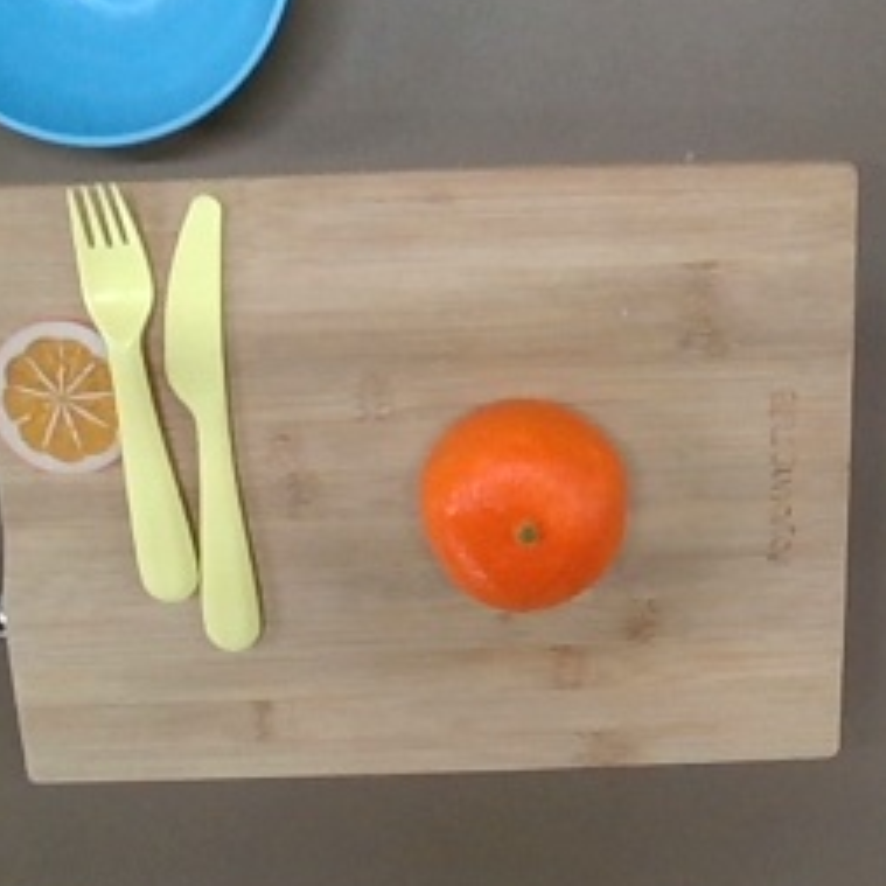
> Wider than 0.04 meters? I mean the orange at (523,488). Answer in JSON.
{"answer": true}
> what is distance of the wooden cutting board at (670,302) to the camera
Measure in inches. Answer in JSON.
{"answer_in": 19.8}
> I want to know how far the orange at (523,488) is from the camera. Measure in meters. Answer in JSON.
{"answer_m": 0.464}
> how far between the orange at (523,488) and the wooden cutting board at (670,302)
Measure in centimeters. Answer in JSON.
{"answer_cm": 9.4}
